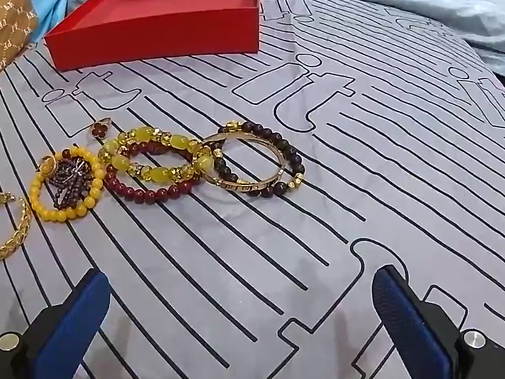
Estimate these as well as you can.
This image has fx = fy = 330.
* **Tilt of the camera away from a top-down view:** 39 degrees
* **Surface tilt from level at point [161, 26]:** 89 degrees
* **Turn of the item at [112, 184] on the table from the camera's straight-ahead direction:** 80 degrees
